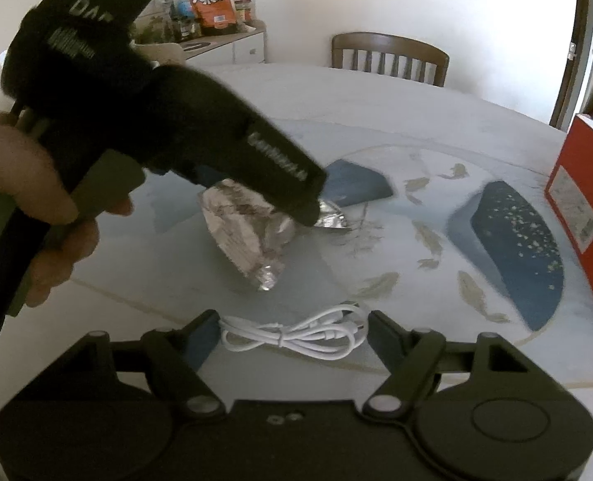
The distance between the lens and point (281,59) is 114.5 centimeters.
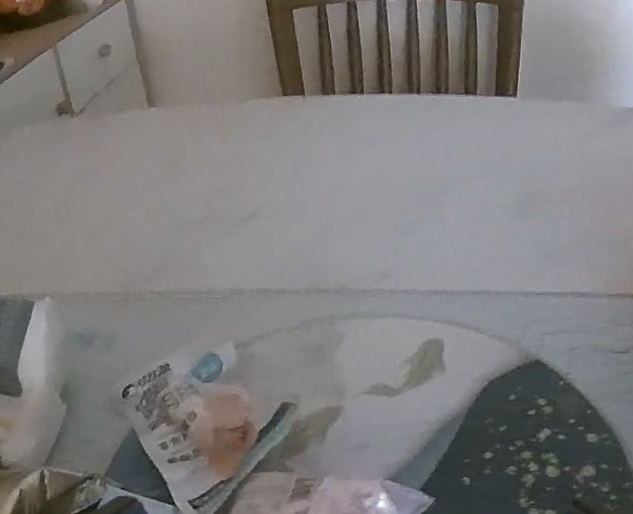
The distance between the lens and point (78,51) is 105.0 centimeters.
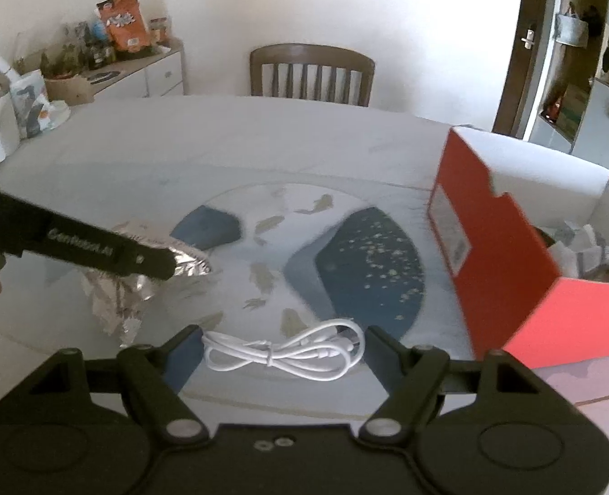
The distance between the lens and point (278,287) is 27.6 centimeters.
